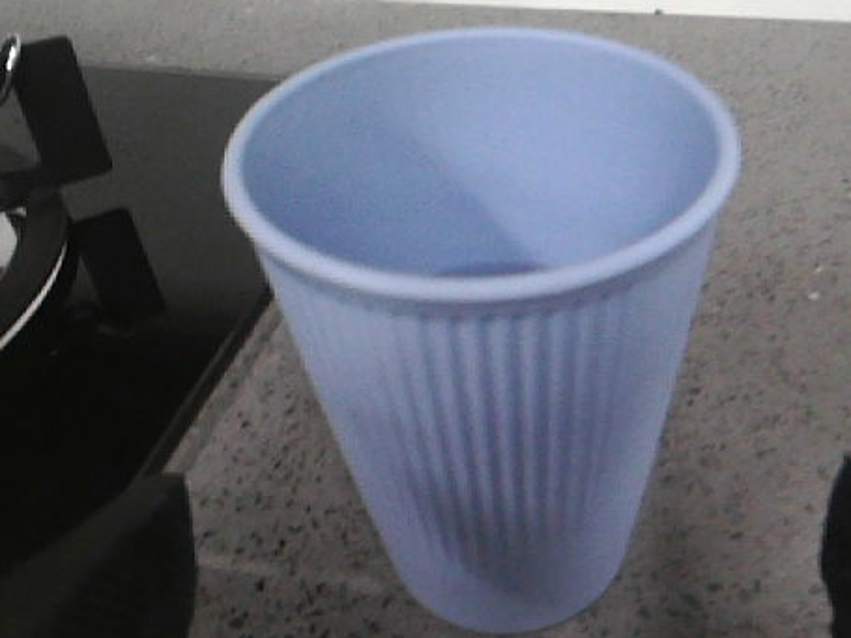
The span of the pale blue ribbed cup from edge to edge is 7 cm.
Based on the photo, the length of the pale blue ribbed cup is estimated at 11 cm.
